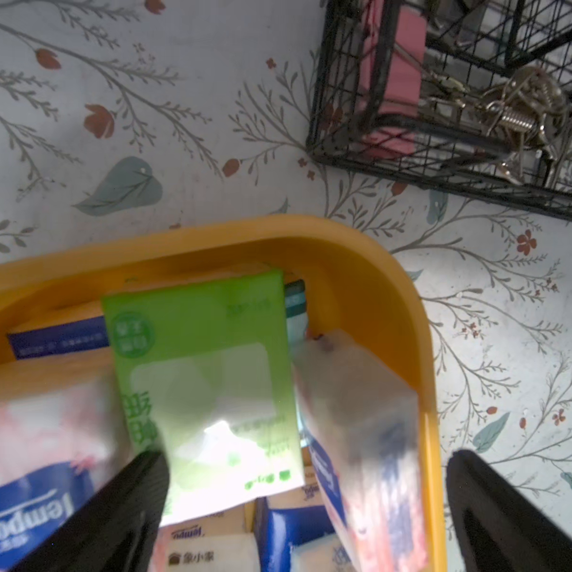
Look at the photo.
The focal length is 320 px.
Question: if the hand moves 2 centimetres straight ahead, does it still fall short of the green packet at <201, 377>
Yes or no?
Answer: No

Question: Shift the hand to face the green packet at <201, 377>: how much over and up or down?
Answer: 2.8 centimetres to the left / 2.6 centimetres up

